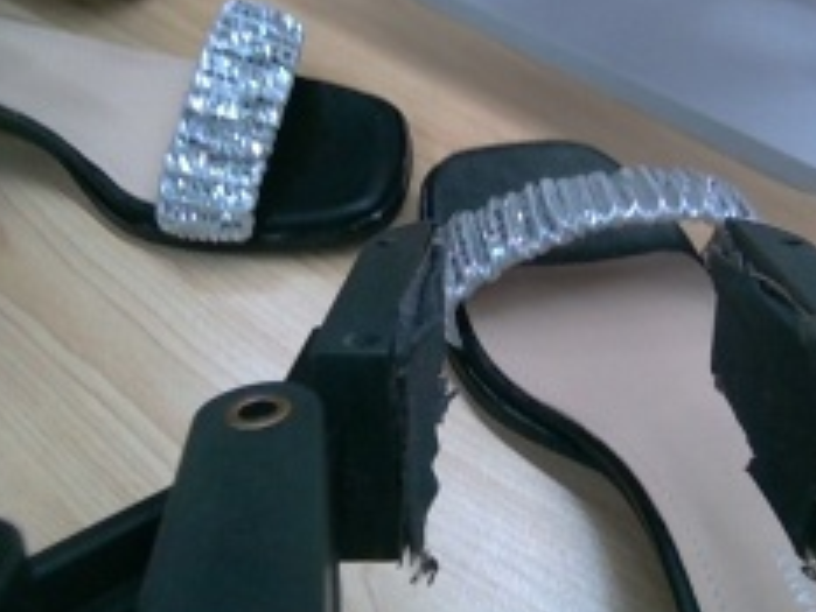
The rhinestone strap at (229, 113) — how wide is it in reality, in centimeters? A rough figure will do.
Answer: 3 cm
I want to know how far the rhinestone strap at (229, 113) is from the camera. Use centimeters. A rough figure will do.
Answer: 24 cm
